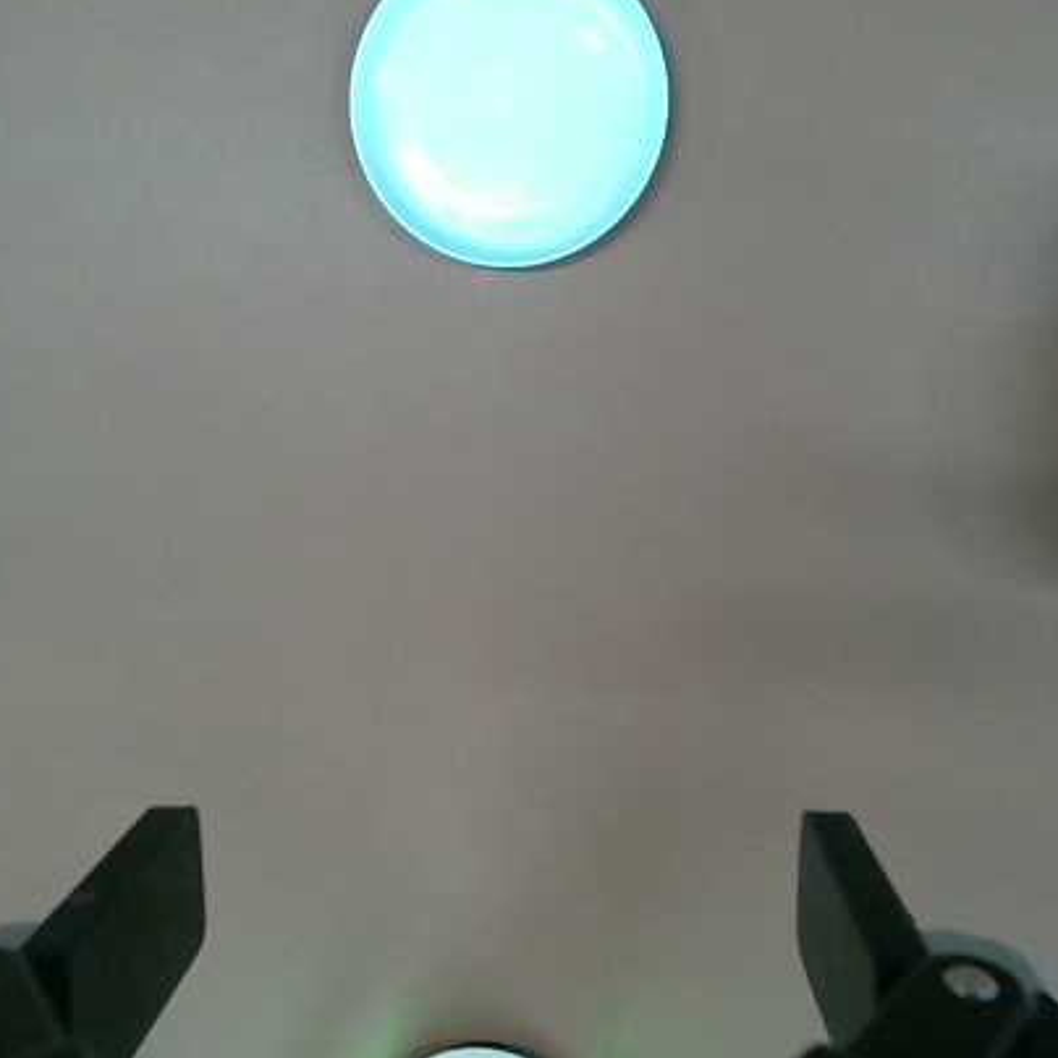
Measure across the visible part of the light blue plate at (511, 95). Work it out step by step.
Real size ≈ 18.5 cm
Edge pixels: (352, 99), (669, 99)
Apparent size = 669 - 352 = 317 px
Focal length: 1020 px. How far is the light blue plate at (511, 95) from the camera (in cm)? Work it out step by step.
Depth = focal length * real size / apparent size = 1020 * 18.5 / 317 = 59.5 cm
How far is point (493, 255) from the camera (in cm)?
60.4
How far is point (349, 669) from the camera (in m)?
0.670
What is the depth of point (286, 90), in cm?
60.8
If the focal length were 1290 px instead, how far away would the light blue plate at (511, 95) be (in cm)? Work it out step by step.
Depth = focal length * real size / apparent size = 1290 * 18.5 / 317 = 75.3 cm
